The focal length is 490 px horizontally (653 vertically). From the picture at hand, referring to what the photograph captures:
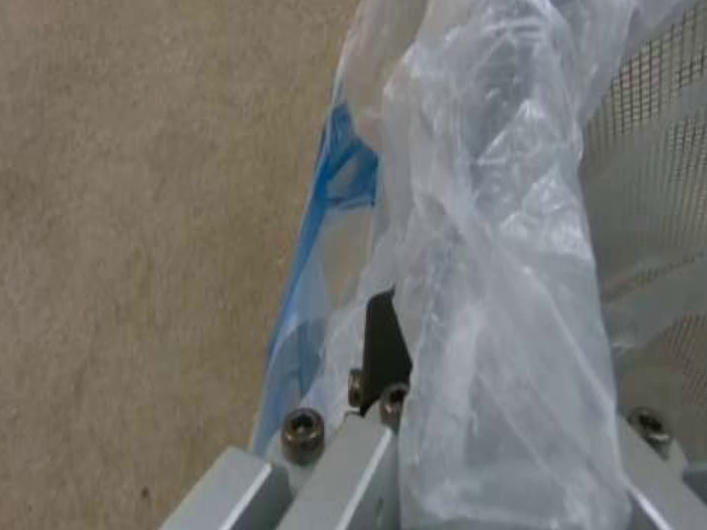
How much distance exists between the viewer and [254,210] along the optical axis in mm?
474

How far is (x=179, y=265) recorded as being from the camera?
45.8 cm

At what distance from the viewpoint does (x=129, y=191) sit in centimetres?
47.2

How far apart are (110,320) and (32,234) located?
96mm

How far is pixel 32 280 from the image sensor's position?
44.9 cm

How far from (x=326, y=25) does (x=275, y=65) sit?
64 millimetres

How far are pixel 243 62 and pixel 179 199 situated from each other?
126 millimetres

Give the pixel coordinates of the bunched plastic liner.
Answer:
[495,257]

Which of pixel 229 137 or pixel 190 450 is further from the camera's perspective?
pixel 229 137

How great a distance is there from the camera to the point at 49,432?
42.1 cm

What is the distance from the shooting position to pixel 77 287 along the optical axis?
44.9 centimetres

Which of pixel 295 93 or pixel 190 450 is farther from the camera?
pixel 295 93

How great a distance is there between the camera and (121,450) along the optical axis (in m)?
0.420

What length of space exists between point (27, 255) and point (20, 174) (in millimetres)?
61

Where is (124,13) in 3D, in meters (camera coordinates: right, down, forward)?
(-0.231, -0.191, 0.517)

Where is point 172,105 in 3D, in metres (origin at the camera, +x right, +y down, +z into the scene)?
(-0.176, -0.117, 0.495)

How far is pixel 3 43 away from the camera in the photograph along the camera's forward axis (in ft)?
1.648
